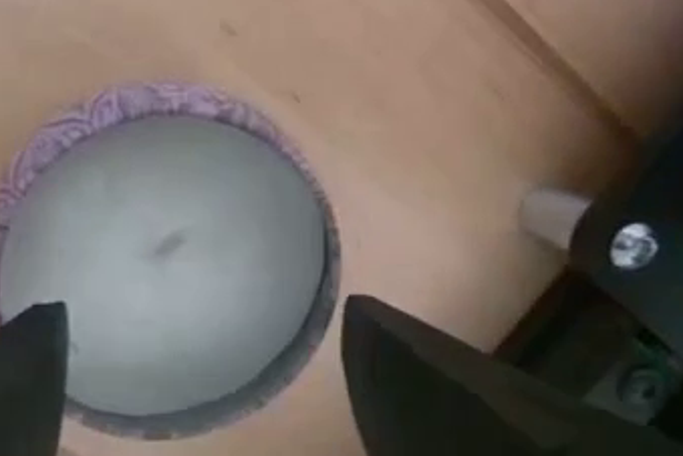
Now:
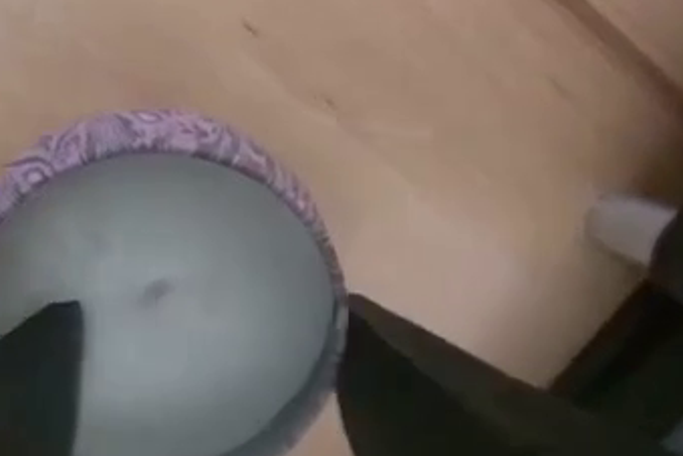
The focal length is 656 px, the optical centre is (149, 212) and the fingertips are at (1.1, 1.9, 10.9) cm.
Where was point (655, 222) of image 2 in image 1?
[574, 211]
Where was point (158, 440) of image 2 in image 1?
[163, 382]
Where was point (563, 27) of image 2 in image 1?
[500, 38]
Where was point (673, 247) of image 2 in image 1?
[588, 232]
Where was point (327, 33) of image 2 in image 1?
[296, 35]
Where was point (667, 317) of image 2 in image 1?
[586, 297]
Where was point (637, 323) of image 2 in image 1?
[561, 303]
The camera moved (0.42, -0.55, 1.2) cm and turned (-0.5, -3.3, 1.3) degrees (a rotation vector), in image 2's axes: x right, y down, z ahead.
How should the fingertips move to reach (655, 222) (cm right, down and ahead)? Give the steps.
Match in image 1: (574, 211)
Lens distortion: small, but the parallax is too slight for a reliable depth
Estimated depth ≈ 12.1 cm
Right of the camera ≈ 9.5 cm
Down from the camera ≈ 0.2 cm
Offset = (right, down, depth) - fingertips = (9.5, 0.2, 12.1) - (1.1, 1.9, 10.9) = (8.4, -1.7, 1.2) cm
Between the fingers? no
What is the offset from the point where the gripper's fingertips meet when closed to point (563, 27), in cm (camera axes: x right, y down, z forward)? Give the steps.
Match in image 1: (500, 38)
Lens distortion: small
Without the rotation = (500, 38) rotated by (0.5, 3.3, -1.3) degrees = (547, 17)
Shift in x = 547 - 563 = -16 px
Pixels from centre = 547 - 149 = 398 px
Depth = (focal length × move right - pixels from centre × move ahead) / shift = (656 × 0.42 - 398 × 1.2) / (-16) = (275.52 - 477.6) / (-16) = -202.08 / (-16) = 12.6 cm
Right of the camera ≈ 8.1 cm
Down from the camera ≈ -3.6 cm
Offset = (right, down, depth) - fingertips = (8.1, -3.6, 12.6) - (1.1, 1.9, 10.9) = (7.0, -5.5, 1.7) cm
Between the fingers? no
